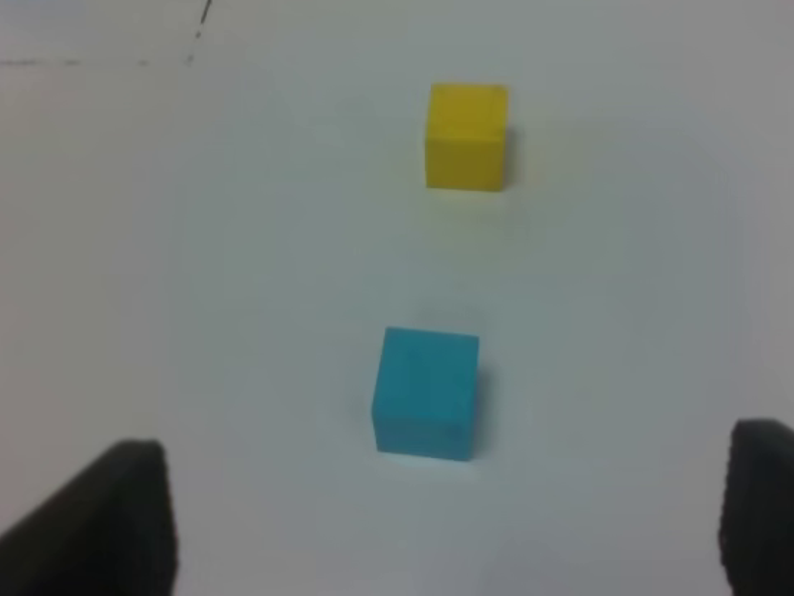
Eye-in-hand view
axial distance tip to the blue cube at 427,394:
19.5 cm
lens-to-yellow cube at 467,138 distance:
42.8 cm
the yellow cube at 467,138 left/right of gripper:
right
